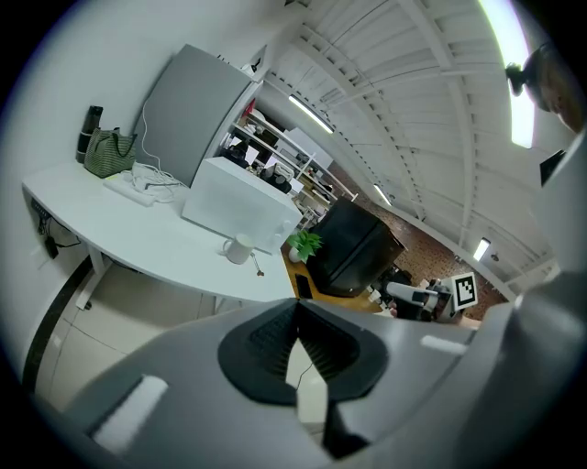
extra camera distance the point at [242, 154] compared to the mug at pixel [238, 248]: 5.2 ft
camera-to-point at [264, 132] distance: 13.2 ft
the point at [256, 132] depth value: 10.9 ft
farther item, the point at [308, 135] vs the point at [376, 197]: the point at [376, 197]
distance the point at [376, 197] to the mug at pixel [238, 248]: 18.8 ft
estimated 3D distance, the point at [308, 135] to the point at [242, 154]: 8.2 ft
the point at [353, 274] z-depth: 2.3 ft
the point at [177, 181] depth from viewpoint: 1.9 ft
